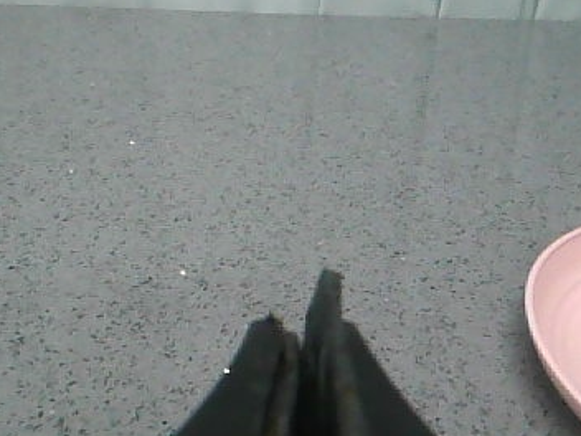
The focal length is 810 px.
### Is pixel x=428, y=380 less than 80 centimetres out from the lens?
Yes.

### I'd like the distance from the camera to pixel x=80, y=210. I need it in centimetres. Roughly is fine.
46 centimetres.

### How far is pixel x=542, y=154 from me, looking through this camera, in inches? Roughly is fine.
21 inches.

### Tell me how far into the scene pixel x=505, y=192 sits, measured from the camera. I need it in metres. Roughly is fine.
0.49 metres.

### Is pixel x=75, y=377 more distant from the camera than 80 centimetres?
No.

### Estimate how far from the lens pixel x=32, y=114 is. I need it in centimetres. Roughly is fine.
56 centimetres.

